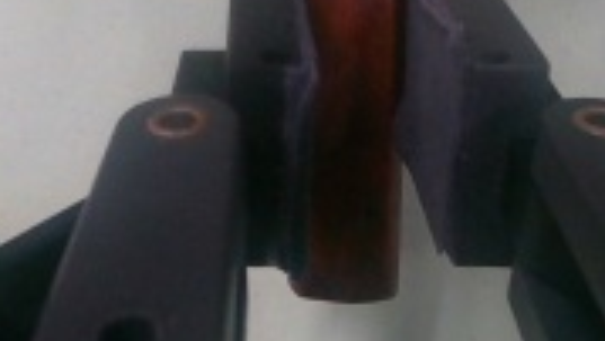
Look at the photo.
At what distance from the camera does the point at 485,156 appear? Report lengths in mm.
The depth is 82 millimetres.
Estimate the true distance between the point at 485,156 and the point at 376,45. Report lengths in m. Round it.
Approximately 0.02 metres.
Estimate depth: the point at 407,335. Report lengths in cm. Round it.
I'd estimate 13 centimetres.
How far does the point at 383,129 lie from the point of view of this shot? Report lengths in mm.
Approximately 98 millimetres.
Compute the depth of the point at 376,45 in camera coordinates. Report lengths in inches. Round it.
Its depth is about 4 inches.
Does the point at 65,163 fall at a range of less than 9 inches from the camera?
yes
